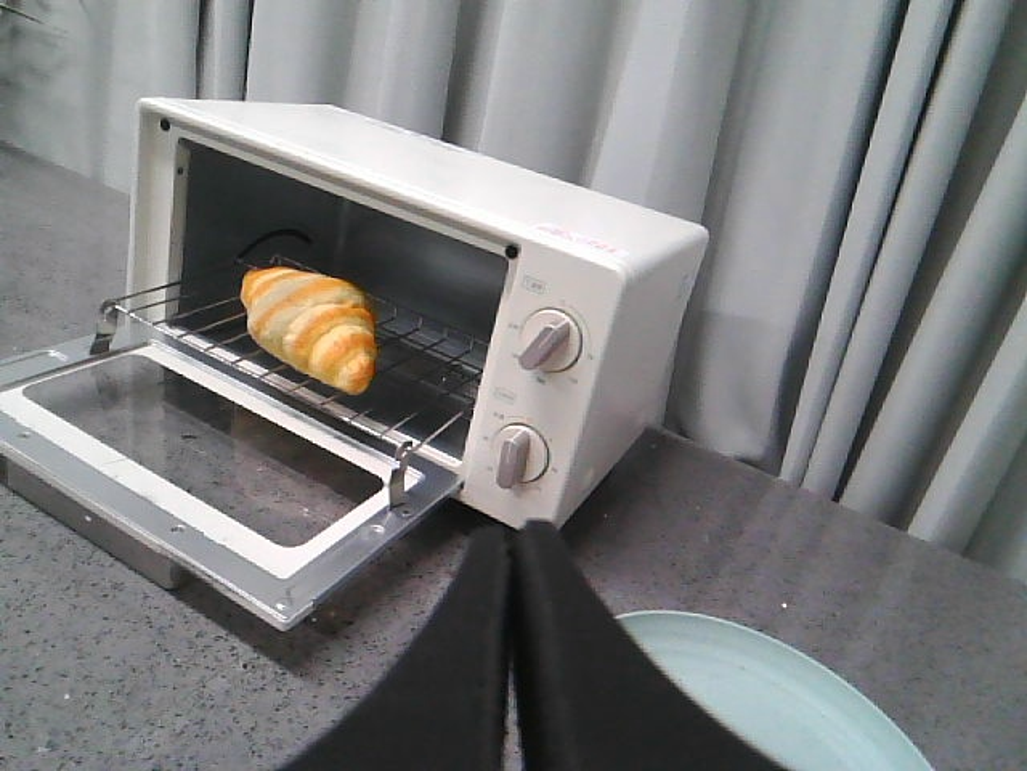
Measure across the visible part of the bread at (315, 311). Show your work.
Actual size: about 6.4 cm
Edge pixels: (290, 365), (331, 278)
Apparent size = sqrt((331 - 290)^2 + (365 - 278)^2) = 96 px
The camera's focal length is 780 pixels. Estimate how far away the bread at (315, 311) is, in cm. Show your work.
Distance = focal length * actual size / apparent size = 780 * 6.4 / 96 = 52.0 cm
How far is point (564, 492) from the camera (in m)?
0.471
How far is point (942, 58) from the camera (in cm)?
58.7
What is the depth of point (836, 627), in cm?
51.9
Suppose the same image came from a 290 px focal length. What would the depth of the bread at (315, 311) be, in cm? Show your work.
Distance = focal length * actual size / apparent size = 290 * 6.4 / 96 = 19.3 cm
